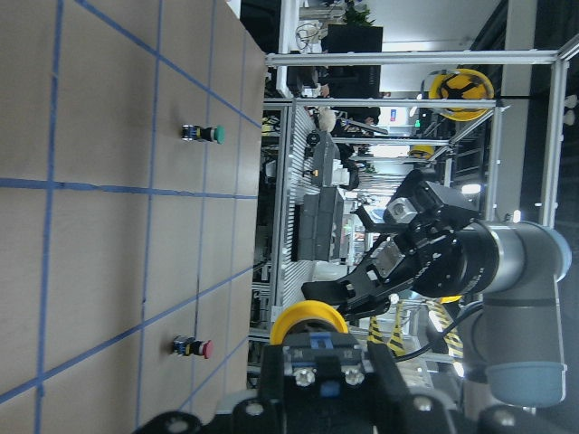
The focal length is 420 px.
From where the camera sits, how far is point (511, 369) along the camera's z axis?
421 mm

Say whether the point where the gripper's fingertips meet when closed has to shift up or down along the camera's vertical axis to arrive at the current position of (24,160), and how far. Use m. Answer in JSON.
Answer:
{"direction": "up", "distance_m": 0.127}

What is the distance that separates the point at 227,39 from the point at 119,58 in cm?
52.9

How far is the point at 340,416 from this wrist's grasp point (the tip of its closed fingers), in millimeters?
22

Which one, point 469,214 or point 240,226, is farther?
point 240,226

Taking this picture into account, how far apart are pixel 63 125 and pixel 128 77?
0.194 meters

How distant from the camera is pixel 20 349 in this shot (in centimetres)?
52.7

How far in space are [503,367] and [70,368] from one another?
0.580 meters

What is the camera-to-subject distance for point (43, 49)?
0.522 metres

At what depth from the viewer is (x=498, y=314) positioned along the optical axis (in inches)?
17.11

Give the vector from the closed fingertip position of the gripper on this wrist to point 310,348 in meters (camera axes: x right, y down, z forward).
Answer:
(-0.004, 0.005, 0.039)

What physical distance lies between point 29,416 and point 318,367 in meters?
0.548

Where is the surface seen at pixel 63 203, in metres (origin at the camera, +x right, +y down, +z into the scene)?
(-0.320, -0.017, 0.581)

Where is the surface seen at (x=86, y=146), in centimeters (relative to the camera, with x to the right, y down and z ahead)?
(-30.4, -10.2, 61.4)

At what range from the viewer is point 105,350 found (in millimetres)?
704

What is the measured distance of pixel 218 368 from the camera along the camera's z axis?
1219 mm

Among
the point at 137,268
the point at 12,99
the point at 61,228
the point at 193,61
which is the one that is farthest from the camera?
the point at 193,61

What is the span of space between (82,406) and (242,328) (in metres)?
0.784

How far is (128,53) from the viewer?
27.96 inches

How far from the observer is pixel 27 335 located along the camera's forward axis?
21.09 inches

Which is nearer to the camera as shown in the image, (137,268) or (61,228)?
(61,228)

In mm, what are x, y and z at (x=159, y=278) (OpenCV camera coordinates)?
(-282, 132, 881)

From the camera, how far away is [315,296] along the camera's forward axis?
380 millimetres

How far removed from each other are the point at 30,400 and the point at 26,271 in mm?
171

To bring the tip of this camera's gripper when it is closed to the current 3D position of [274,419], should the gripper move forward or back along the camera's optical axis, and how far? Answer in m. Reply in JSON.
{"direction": "back", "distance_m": 0.052}

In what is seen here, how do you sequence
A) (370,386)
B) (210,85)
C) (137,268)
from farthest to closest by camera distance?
(210,85)
(137,268)
(370,386)

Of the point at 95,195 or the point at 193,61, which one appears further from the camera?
the point at 193,61
